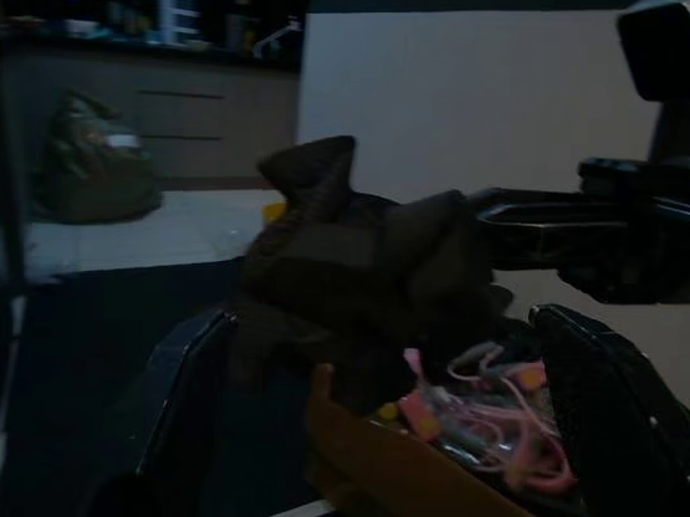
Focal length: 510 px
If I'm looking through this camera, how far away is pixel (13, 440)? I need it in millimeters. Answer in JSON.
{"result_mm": 972}
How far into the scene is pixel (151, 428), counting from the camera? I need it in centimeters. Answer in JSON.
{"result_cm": 6.9}
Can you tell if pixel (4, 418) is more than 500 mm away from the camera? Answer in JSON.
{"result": true}
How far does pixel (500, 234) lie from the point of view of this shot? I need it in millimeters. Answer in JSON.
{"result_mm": 193}
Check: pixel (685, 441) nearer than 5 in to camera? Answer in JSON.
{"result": true}
